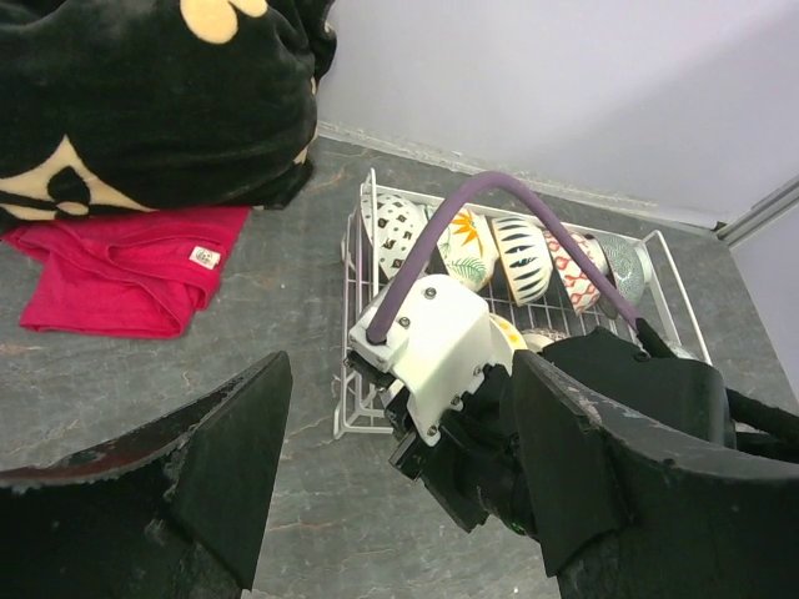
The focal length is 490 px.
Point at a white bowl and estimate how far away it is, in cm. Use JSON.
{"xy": [519, 240], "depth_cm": 54.2}
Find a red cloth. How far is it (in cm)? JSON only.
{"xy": [120, 275], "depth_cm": 48.2}
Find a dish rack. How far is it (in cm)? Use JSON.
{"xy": [358, 408], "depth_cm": 41.1}
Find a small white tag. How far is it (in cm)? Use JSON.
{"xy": [204, 256], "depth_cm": 51.7}
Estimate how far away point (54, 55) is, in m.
0.389
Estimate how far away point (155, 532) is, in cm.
6.8
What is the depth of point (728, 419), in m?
0.153
